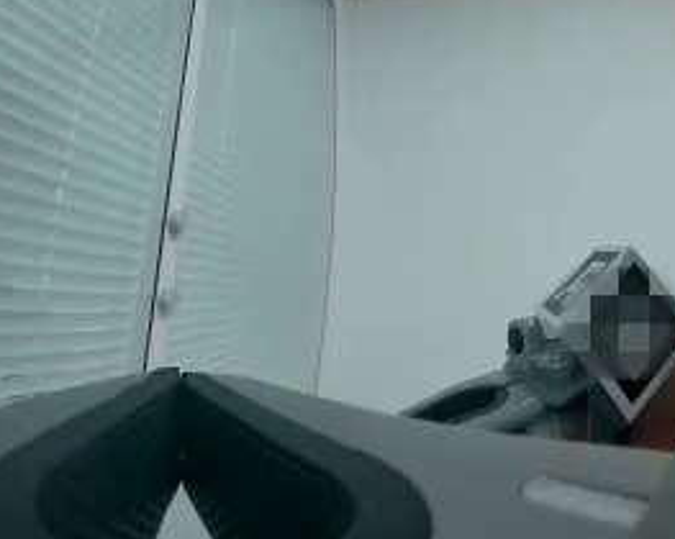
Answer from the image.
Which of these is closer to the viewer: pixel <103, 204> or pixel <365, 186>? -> pixel <103, 204>
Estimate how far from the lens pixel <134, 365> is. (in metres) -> approx. 0.461 meters
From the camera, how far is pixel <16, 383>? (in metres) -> approx. 0.282 meters
